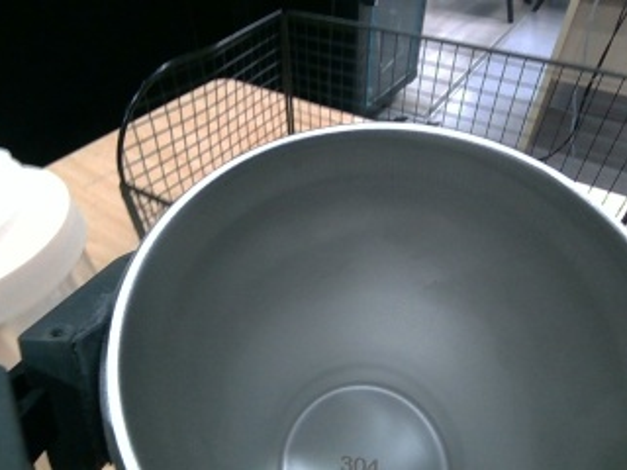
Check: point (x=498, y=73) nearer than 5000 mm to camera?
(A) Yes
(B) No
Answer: A
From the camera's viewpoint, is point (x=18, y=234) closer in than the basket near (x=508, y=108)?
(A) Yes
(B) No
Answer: A
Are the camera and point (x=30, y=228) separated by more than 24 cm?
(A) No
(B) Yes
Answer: A
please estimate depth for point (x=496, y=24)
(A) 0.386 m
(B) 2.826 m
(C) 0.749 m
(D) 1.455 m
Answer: B
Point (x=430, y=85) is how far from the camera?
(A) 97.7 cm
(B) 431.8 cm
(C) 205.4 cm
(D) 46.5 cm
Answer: C
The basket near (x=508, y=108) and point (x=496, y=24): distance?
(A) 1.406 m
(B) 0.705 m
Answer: A
